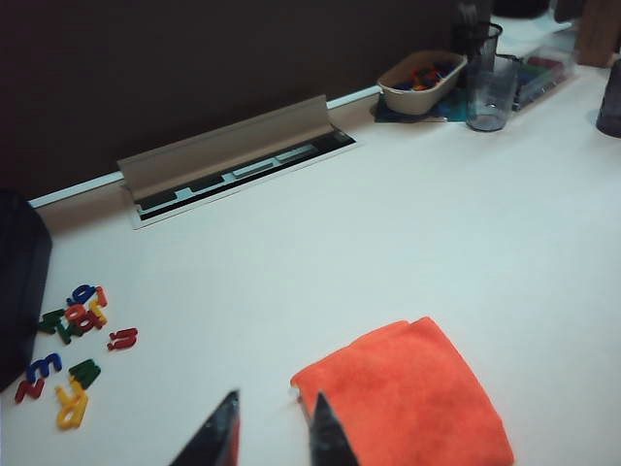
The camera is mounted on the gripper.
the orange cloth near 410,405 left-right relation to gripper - right
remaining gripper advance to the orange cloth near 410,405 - 17.7 centimeters
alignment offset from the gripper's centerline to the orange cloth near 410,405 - right 8.0 centimeters, down 20.9 centimeters
